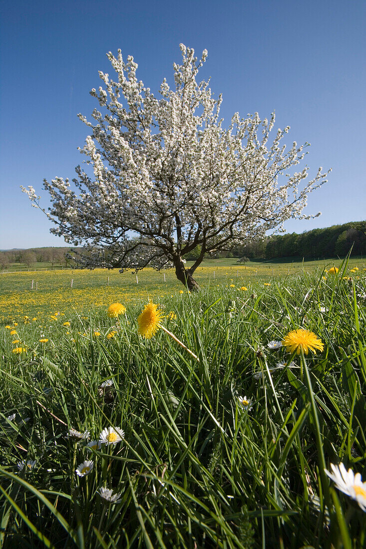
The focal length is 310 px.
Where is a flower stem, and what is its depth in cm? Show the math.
Position in the image: (180, 343)
Edges: (160, 326), (198, 360)
Size in the image = sqrt((198 - 160)^2 + (360 - 326)^2) = 51 px
True size: about 5.3 cm
Depth = focal length * true size / size in the image = 310 * 5.3 / 51 = 32.2 cm
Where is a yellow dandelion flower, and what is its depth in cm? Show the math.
Position in the image: (302, 341)
Edges: (283, 340), (322, 344)
Size in the image = sqrt((322 - 283)^2 + (344 - 340)^2) = 39 px
True size: about 4.0 cm
Depth = focal length * true size / size in the image = 310 * 4.0 / 39 = 31.8 cm
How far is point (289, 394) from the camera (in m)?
0.352
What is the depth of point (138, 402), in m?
0.361
